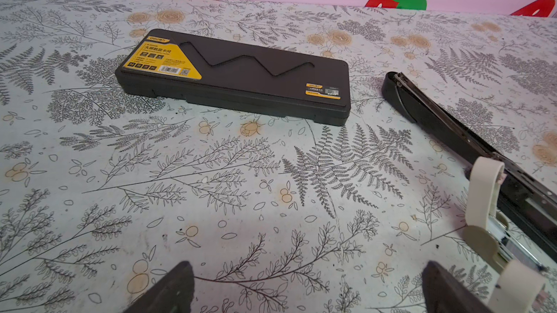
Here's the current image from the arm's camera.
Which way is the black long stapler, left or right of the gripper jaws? right
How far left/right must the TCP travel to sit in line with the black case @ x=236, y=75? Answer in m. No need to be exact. left: 0.08 m
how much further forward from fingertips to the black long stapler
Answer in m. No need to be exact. 0.18 m
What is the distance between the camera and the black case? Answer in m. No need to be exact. 0.27 m
